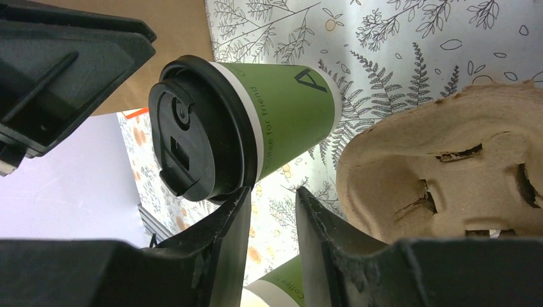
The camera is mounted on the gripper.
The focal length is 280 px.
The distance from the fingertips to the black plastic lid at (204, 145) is 1.7 inches.
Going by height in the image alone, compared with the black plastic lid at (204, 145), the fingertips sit lower.
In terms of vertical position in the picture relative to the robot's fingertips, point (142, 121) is further up.
